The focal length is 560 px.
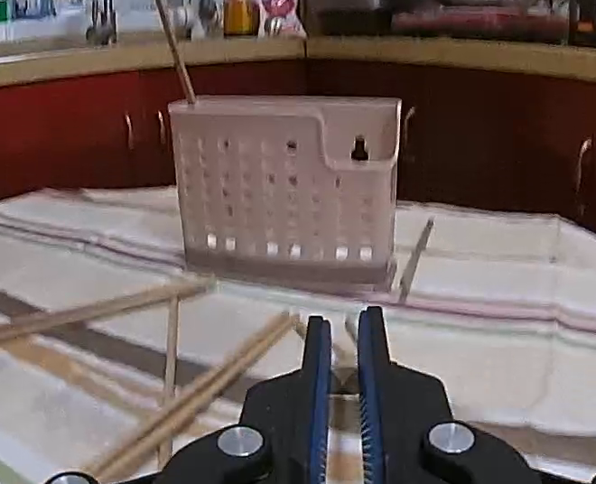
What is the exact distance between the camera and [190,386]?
13.05 inches

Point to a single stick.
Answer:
[415,256]

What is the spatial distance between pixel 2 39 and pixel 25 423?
132.5cm

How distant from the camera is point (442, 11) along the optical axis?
40.31 inches

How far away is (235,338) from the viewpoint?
0.384 m

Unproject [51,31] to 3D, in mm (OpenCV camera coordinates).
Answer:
(-690, -560, 1336)

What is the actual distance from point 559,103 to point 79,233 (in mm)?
647

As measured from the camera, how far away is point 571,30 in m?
0.799

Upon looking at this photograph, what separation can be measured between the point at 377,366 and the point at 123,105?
3.176ft

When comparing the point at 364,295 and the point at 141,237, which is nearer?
the point at 364,295

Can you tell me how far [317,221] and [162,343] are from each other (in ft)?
0.492

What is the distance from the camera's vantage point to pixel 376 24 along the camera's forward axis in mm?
1195

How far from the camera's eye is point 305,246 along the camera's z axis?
0.439m

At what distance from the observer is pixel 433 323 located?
39.0cm

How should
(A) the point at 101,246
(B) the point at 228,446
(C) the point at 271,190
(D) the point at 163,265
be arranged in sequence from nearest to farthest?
(B) the point at 228,446, (C) the point at 271,190, (D) the point at 163,265, (A) the point at 101,246

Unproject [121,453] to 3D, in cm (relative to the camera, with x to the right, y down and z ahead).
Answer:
(-9.5, 11.4, 27.1)

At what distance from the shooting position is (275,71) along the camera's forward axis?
114.0cm

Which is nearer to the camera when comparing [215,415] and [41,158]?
[215,415]
